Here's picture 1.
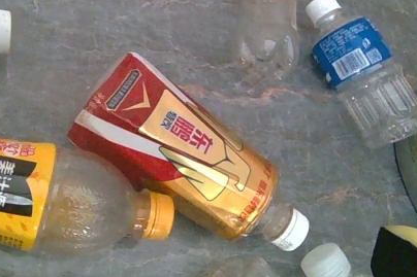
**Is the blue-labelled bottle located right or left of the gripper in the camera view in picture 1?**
right

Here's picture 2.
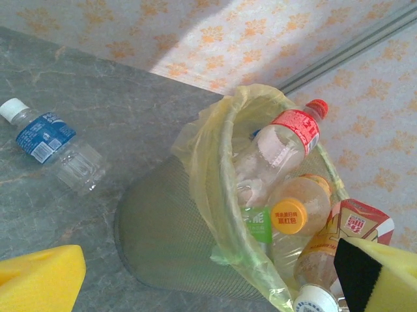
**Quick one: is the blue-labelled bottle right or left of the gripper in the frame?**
left

